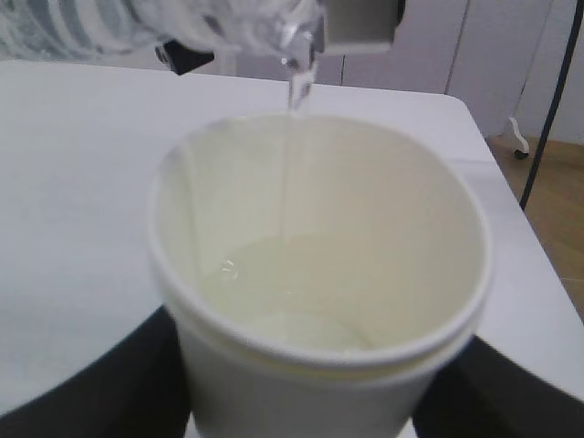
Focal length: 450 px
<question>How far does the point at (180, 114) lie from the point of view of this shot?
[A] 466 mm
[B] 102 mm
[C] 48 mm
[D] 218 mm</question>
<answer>A</answer>
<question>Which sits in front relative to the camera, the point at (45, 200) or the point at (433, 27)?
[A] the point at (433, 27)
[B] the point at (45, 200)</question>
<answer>B</answer>
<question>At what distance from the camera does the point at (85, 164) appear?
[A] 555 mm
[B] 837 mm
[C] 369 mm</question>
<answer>C</answer>
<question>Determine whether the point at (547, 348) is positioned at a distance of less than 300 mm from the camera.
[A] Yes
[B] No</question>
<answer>A</answer>
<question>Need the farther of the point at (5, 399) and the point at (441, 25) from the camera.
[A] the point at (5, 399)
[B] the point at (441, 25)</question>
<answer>B</answer>
